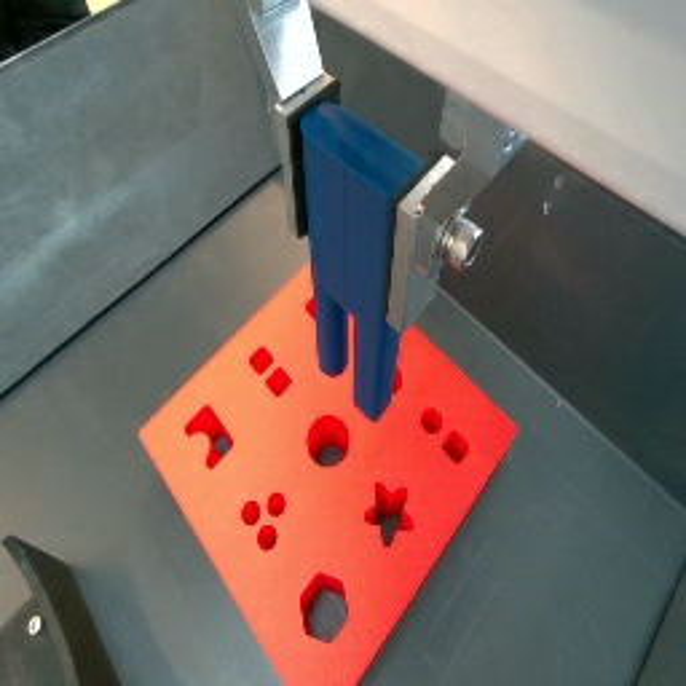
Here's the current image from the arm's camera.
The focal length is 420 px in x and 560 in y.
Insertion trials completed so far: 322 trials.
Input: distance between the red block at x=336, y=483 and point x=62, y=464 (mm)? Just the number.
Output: 275
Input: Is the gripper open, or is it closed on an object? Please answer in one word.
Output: Closed
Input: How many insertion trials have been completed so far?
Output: A total of 322 trials have been completed so far.
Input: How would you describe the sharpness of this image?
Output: The image is slightly soft and lacks fine detail, although the main shapes remain clear.
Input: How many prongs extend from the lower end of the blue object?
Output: Two prongs
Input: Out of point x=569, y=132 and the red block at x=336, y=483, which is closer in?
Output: point x=569, y=132
